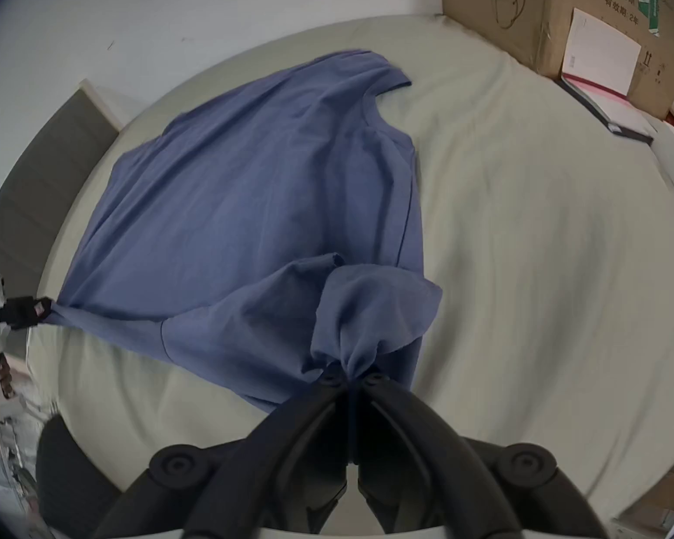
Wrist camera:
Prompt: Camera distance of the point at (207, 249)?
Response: 9.1 inches

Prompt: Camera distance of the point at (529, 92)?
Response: 8.4 inches

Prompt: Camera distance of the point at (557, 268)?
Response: 5.1 inches

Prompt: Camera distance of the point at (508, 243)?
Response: 5.8 inches

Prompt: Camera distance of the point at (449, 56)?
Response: 11.3 inches

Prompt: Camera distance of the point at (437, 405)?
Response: 4.7 inches

